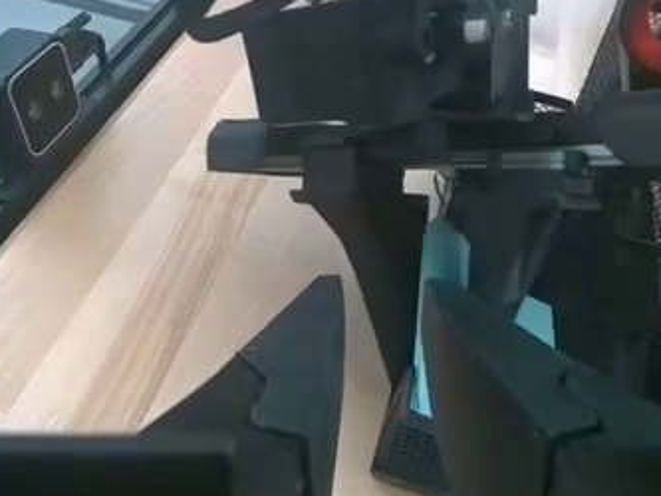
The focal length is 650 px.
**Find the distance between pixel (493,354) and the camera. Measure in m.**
0.078 metres, roughly.

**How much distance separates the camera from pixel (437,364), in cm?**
Depth: 9.8 centimetres.

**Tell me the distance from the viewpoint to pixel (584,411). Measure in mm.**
I'd say 64 millimetres.

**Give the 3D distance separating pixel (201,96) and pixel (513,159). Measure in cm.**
22.2 centimetres or so.

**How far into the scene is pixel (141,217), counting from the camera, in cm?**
Depth: 30.1 centimetres.

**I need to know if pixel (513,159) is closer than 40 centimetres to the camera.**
yes

